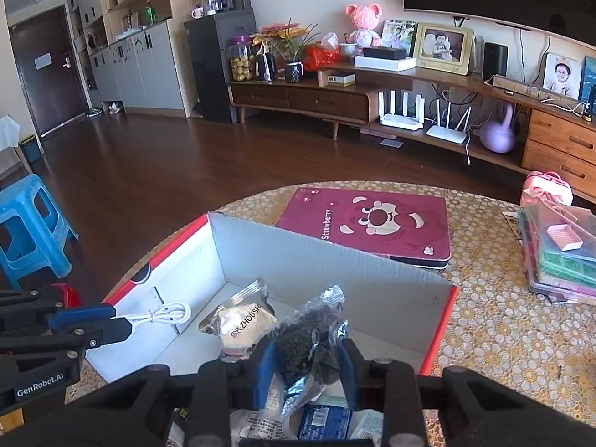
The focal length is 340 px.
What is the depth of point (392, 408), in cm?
7.0
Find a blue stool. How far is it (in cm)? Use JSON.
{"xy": [37, 237], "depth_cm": 111.1}
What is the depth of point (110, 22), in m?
2.799
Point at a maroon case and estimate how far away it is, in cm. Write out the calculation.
Position in the image: (402, 227)
Opposite edges: (282, 213), (448, 234)
Apparent size = sqrt((448 - 282)^2 + (234 - 213)^2) = 167 px
Actual size: about 25.2 cm
Depth = focal length * actual size / apparent size = 340 * 25.2 / 167 = 51.3 cm
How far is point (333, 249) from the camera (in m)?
0.312
